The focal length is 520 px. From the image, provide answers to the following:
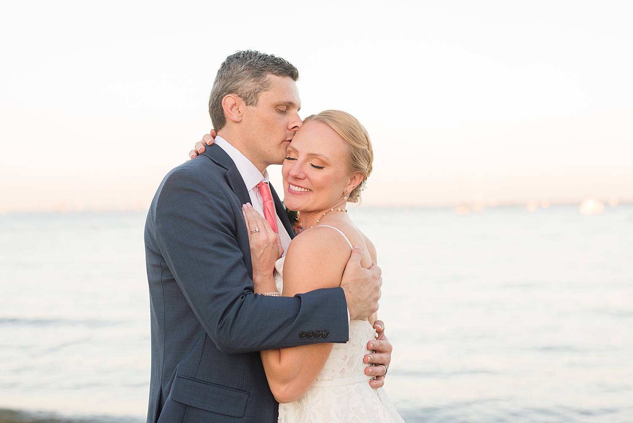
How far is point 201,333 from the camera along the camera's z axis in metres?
2.23

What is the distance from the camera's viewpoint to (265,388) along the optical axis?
2.30m

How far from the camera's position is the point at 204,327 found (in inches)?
81.0

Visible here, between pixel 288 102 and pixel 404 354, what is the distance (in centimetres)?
871

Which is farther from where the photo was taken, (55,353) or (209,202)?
(55,353)

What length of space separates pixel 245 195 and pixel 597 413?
7437 millimetres

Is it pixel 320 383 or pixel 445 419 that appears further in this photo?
pixel 445 419

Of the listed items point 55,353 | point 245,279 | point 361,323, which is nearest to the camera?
point 245,279

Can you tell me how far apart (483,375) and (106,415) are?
20.9 ft

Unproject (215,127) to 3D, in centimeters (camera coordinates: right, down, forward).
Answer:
(-56, -46, 286)

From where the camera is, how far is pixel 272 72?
2.71 m

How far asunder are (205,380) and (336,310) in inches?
24.6

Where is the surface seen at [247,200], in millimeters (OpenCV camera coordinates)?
(-337, -52, 2561)

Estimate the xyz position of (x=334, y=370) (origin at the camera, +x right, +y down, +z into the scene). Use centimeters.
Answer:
(8, 72, 236)

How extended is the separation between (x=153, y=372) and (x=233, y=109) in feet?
4.45

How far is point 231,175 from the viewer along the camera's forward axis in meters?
2.51

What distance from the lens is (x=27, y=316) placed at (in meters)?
14.1

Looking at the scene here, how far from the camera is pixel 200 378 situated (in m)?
2.17

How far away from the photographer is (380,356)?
2508 mm

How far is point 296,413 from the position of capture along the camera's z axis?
2334 millimetres

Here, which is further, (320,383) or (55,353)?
(55,353)

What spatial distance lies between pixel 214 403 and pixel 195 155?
48.0 inches

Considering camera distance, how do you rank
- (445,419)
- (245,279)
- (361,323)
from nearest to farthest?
(245,279) → (361,323) → (445,419)
